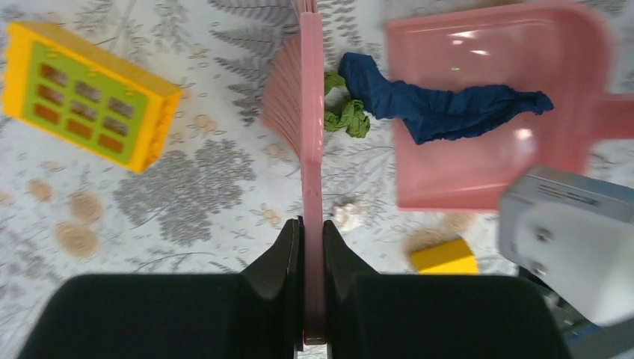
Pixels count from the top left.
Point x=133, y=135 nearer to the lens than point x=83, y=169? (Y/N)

Y

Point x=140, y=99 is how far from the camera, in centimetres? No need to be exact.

Roughly 21 cm

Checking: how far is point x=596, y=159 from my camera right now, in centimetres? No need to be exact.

Roughly 26 cm

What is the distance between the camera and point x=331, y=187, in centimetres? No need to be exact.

Roughly 27 cm

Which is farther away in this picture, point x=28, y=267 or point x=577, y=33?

Point x=28, y=267

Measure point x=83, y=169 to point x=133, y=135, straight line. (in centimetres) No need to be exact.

Roughly 9 cm

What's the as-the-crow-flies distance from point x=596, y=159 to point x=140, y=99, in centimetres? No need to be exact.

Roughly 35 cm

